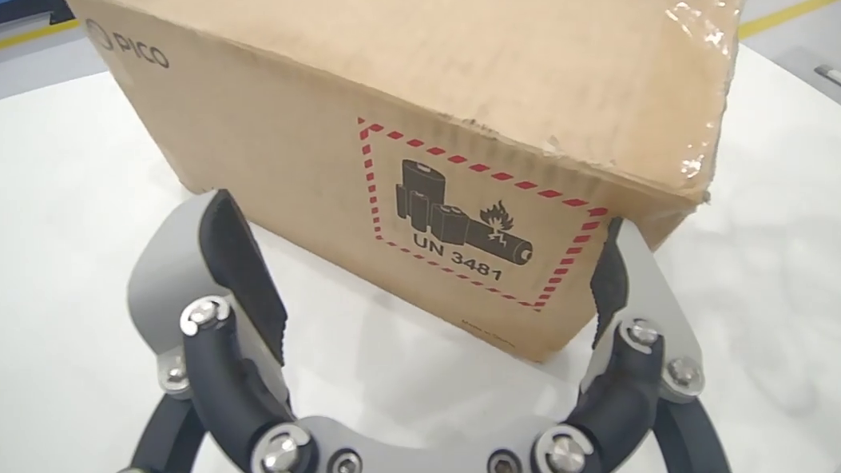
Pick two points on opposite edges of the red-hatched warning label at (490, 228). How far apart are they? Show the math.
Actual size ≈ 9.3 cm
Opposite edges: (365, 182), (575, 260)
Size in pixels = √((575 − 365)² + (260 − 182)²) = 224 px
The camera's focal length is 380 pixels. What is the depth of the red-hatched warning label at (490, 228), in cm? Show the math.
Depth = focal length × actual size ÷ size in pixels = 380 × 9.3 ÷ 224 = 15.8 cm
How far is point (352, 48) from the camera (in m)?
0.138
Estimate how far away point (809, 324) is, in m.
0.256
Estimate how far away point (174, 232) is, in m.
0.093
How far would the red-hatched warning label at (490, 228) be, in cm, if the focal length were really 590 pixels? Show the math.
Depth = focal length × actual size ÷ size in pixels = 590 × 9.3 ÷ 224 = 24.5 cm
